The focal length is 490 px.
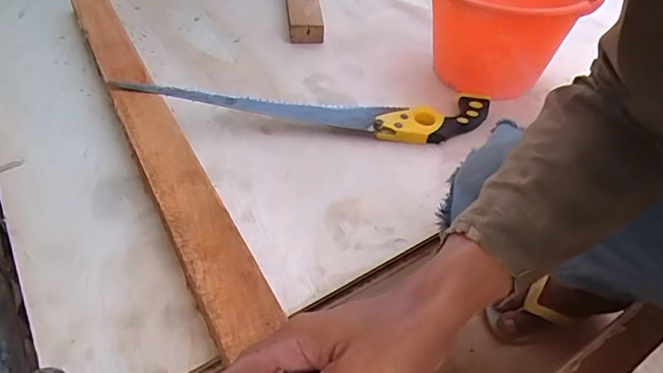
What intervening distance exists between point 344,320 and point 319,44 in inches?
24.58

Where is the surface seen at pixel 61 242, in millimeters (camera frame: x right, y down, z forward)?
(-278, 58, 501)

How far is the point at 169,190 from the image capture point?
50.6cm

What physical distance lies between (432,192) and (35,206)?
444mm

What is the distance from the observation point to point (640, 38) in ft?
0.861

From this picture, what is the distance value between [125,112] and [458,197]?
40.8cm

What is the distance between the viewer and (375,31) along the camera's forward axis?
864mm

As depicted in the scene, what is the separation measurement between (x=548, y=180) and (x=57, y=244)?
18.27 inches

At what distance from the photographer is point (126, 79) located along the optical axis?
0.630 m

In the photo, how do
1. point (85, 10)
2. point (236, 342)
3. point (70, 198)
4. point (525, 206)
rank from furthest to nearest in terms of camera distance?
1. point (85, 10)
2. point (70, 198)
3. point (236, 342)
4. point (525, 206)

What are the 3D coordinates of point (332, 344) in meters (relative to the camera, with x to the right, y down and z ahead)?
(0.000, 0.089, 0.278)

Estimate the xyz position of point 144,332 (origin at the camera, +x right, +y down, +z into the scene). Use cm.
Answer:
(-16.6, 12.9, 43.5)

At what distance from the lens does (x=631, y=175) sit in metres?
0.324

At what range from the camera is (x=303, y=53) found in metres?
0.793

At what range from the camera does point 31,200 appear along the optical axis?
53.5cm

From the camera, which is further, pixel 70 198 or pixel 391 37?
pixel 391 37

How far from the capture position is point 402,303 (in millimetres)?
287

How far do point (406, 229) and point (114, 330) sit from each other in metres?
0.301

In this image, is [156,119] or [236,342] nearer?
[236,342]

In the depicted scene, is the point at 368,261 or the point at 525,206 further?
the point at 368,261

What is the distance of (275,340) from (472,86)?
0.517 meters

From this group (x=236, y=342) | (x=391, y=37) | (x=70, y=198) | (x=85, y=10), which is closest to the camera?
(x=236, y=342)

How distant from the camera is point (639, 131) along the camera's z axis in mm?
324
